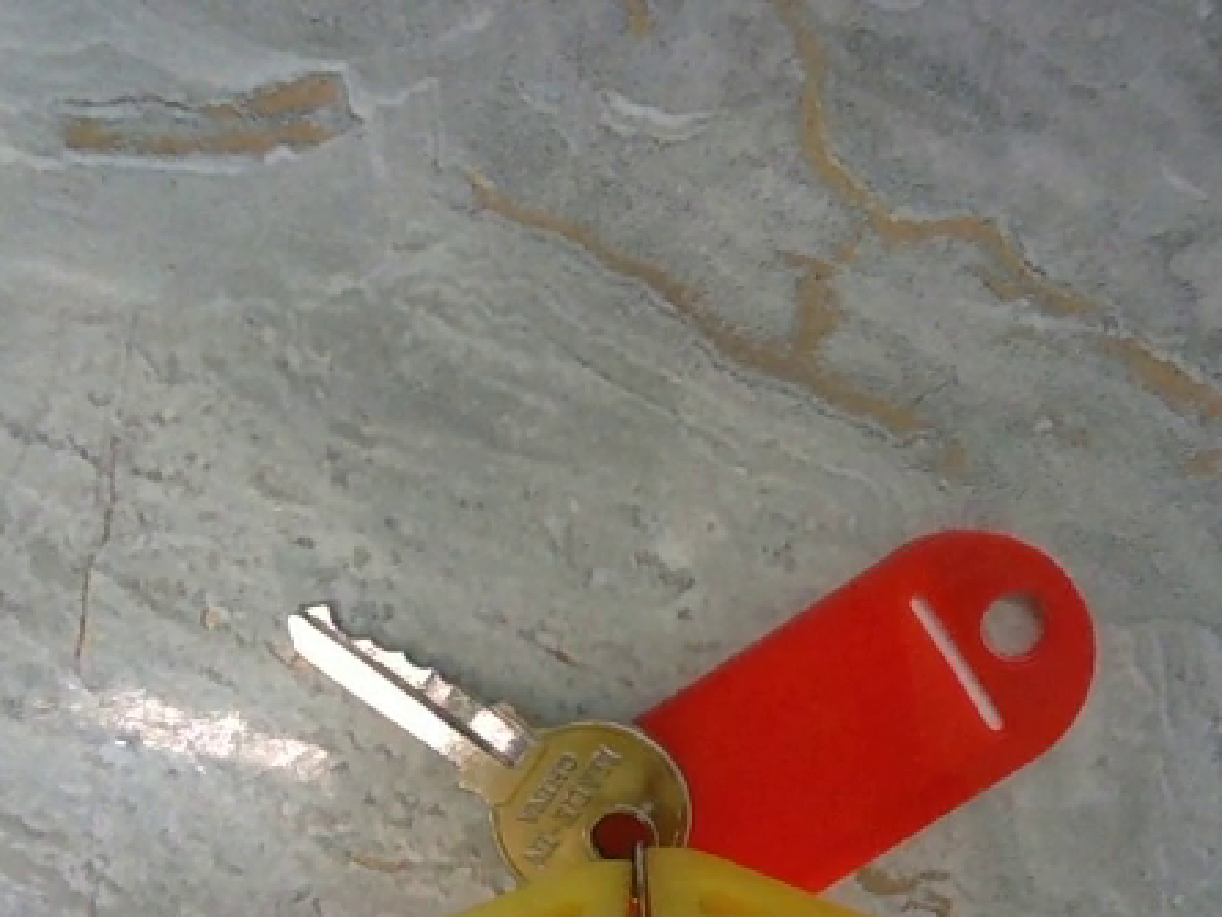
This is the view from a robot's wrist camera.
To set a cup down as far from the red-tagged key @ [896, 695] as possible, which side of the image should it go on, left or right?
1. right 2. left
2.

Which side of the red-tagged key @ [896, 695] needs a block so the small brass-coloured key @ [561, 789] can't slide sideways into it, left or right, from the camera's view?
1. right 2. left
2.

